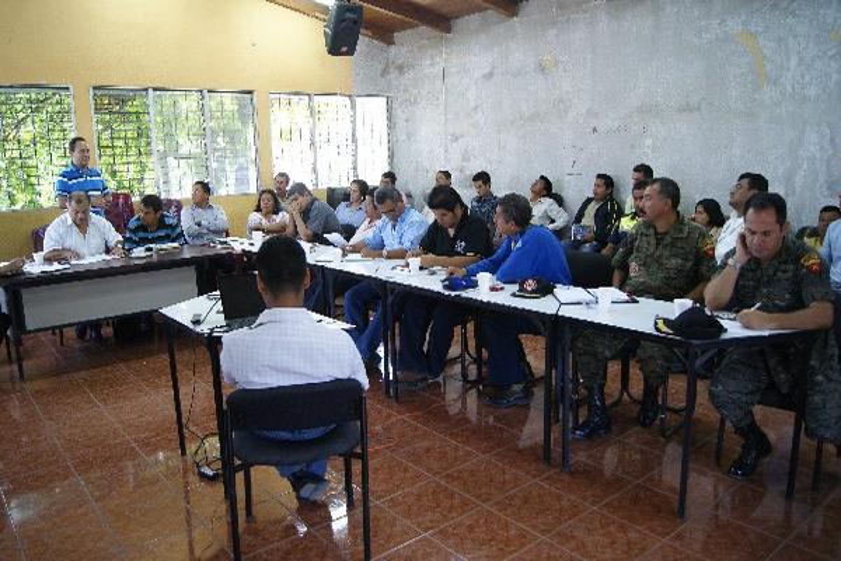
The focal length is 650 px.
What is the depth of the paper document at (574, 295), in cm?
318.9
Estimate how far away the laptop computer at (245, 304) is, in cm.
289.5
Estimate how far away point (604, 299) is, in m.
2.996
